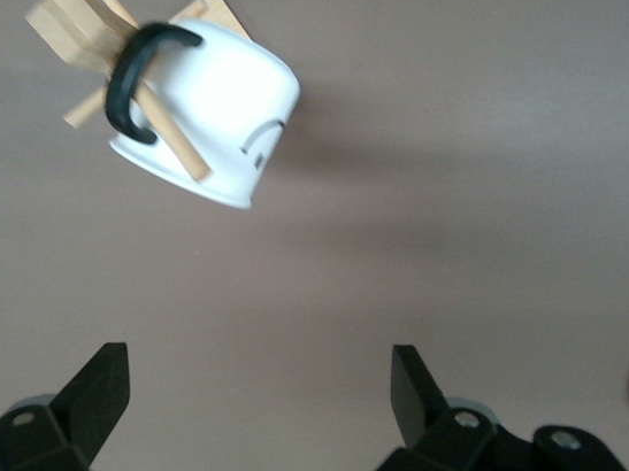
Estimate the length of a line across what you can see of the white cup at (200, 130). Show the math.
True size: about 9.5 cm
Edge pixels: (175, 184), (244, 38)
Size in pixels = sqrt((244 - 175)^2 + (184 - 38)^2) = 161 px
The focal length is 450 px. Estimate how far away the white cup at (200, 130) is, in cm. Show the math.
Depth = focal length * true size / size in pixels = 450 * 9.5 / 161 = 26.6 cm
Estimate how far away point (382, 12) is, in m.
0.52
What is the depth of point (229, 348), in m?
0.58
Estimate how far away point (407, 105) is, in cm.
53.6
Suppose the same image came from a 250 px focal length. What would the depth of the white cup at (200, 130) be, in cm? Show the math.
Depth = focal length * true size / size in pixels = 250 * 9.5 / 161 = 14.8 cm
